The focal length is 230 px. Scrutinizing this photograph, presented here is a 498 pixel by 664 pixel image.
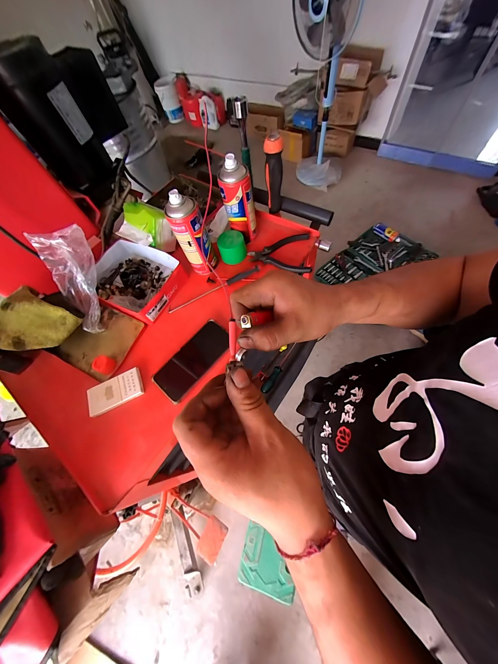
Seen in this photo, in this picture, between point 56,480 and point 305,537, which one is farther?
point 56,480

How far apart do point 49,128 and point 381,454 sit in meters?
0.860

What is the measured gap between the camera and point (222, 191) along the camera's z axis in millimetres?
464

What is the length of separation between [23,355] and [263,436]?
23.65 inches

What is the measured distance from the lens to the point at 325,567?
155 mm

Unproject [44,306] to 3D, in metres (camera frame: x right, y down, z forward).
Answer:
(-0.406, -0.050, 0.451)

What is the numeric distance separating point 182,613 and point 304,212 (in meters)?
1.744

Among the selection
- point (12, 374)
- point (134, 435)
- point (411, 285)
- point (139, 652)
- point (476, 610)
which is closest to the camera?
point (476, 610)

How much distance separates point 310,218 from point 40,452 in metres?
0.795

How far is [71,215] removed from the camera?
1.916 feet

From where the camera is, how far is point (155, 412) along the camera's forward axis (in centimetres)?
42.0

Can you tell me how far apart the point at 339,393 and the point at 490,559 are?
0.222 meters

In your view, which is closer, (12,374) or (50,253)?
(50,253)

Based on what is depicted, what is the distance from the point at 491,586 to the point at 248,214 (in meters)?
0.573

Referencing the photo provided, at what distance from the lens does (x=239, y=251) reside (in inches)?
21.09

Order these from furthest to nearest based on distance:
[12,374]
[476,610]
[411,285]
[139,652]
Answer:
[139,652], [12,374], [411,285], [476,610]

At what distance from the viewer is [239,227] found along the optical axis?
1.731ft

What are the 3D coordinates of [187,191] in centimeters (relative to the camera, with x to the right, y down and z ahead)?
(-18.2, -41.4, 67.1)

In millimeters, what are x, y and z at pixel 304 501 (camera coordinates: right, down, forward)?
(38, 117, 157)

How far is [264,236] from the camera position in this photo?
608 millimetres

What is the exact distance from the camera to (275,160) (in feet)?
1.591

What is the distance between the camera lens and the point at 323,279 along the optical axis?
1497 mm

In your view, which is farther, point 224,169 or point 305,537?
point 224,169
